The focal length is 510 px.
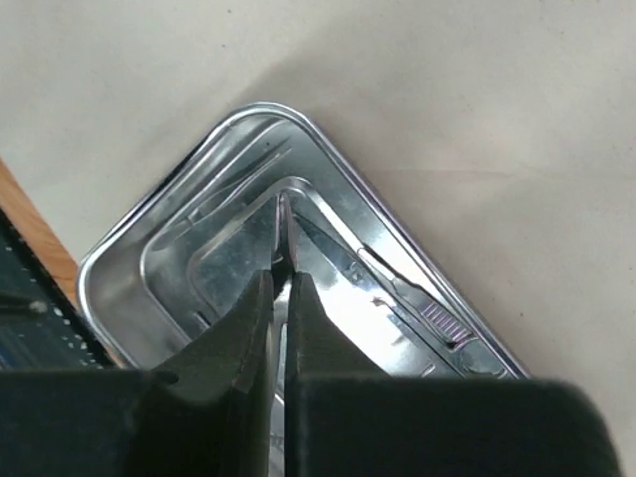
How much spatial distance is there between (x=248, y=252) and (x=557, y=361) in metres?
0.17

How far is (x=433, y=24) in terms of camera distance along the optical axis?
0.23m

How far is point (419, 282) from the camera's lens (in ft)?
0.85

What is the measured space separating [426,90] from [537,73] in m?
0.05

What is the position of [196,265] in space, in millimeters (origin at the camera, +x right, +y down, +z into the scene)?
(-70, 15, 289)

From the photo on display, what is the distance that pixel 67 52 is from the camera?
0.895 feet

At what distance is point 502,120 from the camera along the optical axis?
230 millimetres

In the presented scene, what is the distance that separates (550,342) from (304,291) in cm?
17.7

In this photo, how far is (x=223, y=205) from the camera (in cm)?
27.5

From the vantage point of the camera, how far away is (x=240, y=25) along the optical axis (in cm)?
24.7

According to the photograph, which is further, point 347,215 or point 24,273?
point 24,273

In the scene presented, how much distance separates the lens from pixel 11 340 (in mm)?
340

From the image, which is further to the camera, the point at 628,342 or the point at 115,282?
the point at 115,282

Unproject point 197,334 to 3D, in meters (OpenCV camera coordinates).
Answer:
(-0.072, 0.057, 0.301)

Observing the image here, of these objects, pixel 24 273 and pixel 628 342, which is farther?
pixel 24 273

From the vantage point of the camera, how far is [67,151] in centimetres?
29.0

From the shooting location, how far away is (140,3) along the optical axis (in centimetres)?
25.6

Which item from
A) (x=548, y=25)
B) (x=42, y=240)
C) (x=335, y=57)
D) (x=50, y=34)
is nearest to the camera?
(x=548, y=25)

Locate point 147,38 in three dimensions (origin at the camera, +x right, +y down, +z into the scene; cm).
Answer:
(-9.0, -10.5, 26.0)

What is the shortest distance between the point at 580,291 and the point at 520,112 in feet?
0.29

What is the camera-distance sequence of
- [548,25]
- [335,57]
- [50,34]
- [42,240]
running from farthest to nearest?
[42,240]
[50,34]
[335,57]
[548,25]

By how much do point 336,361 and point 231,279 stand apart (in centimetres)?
20.9

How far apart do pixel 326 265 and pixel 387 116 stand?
8.3 centimetres
